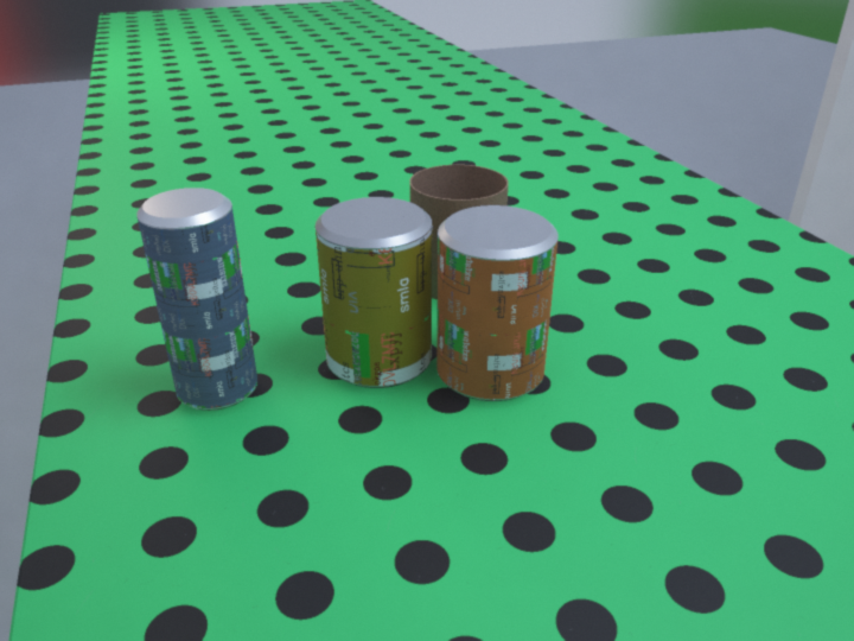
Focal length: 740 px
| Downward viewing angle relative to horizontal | 31 degrees |
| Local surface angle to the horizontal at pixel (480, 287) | 90 degrees |
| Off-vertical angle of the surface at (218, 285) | 0 degrees |
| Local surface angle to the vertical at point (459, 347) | 0 degrees |
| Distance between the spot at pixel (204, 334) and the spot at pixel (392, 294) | 11 centimeters |
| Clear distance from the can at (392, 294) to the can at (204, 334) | 5 centimeters |
